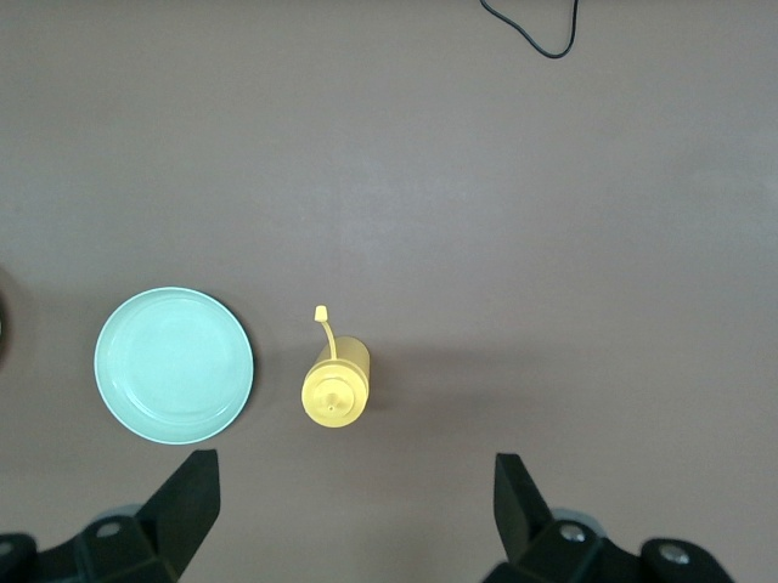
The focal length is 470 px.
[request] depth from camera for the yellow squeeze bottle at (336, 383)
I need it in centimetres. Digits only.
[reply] 43.4
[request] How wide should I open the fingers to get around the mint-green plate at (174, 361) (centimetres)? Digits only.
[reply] 19.5
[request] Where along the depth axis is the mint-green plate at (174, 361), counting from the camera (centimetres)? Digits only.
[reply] 59.6
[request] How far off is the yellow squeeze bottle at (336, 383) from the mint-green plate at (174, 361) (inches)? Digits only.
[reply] 11.0
